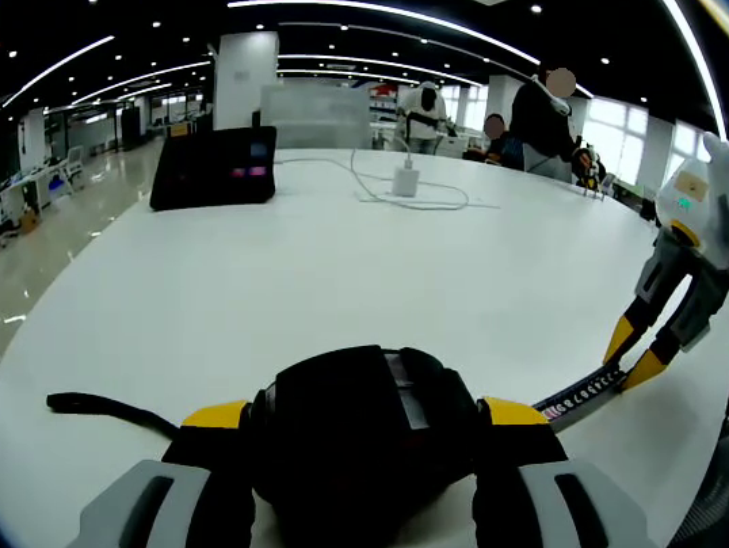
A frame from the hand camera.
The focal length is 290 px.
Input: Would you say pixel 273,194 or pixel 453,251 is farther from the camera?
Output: Pixel 273,194.
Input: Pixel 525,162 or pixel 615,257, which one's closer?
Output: Pixel 615,257.
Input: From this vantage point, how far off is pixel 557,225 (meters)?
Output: Around 0.519 metres.
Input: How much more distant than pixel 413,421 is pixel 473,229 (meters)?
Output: Around 0.350 metres.
